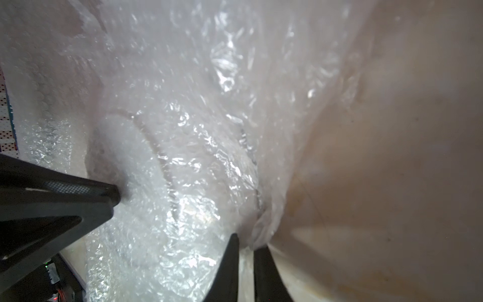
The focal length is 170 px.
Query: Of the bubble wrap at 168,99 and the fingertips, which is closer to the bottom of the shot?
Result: the fingertips
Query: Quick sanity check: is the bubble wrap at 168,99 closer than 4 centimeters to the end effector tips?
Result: nope
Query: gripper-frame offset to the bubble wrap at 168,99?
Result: left by 4.2 centimeters; up by 6.9 centimeters; forward by 3.5 centimeters
